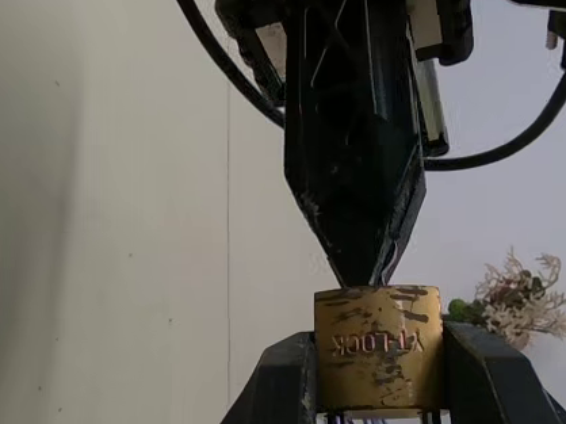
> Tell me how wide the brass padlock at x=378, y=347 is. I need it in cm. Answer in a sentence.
Side to side, the width of the brass padlock at x=378, y=347 is about 2.2 centimetres.
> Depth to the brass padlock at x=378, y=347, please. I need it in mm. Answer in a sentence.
The distance between the lens and the brass padlock at x=378, y=347 is 93 millimetres.
